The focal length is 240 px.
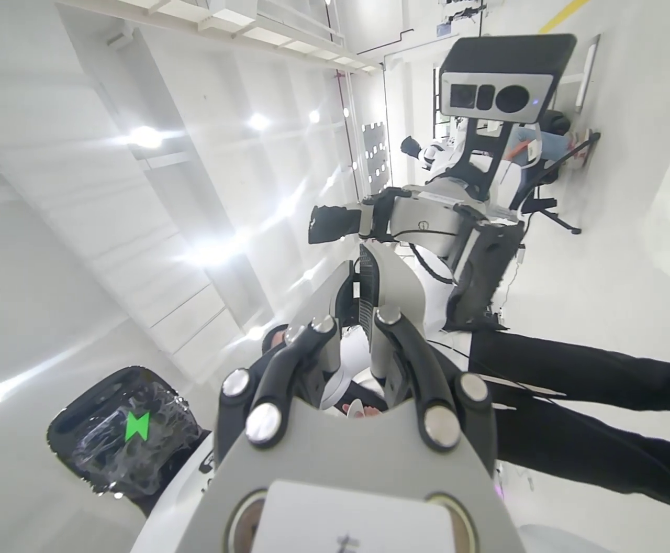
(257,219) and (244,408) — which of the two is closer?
(244,408)

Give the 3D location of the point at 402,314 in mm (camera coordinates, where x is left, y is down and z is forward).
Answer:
(-18, 21, 87)

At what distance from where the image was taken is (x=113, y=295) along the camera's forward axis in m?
3.330

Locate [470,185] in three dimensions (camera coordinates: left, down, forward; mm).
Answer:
(-108, -69, 219)

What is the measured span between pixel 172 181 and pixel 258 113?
2.166 m

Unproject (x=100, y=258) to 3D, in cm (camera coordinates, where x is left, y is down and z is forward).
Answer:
(348.5, -0.6, 318.7)

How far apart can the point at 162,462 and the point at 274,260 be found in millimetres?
4824

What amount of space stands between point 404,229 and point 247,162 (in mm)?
5190

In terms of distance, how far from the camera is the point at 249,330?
472.9cm

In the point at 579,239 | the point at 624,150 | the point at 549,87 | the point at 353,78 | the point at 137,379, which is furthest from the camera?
the point at 353,78

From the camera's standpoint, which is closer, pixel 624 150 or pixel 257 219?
pixel 624 150

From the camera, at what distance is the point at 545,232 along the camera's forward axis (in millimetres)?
2551

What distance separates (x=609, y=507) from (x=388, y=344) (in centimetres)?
211.6

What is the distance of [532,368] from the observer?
2.071ft

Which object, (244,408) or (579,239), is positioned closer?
(244,408)

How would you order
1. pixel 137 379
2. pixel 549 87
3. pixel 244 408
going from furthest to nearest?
pixel 137 379 > pixel 549 87 > pixel 244 408

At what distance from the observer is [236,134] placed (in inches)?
172.73

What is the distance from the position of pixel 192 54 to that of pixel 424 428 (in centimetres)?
578.0

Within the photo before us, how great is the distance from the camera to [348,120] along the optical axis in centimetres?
640.8

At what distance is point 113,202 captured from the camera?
3297 millimetres

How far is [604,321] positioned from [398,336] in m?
2.236

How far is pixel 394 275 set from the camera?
4.02 inches

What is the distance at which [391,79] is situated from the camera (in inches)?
235.41
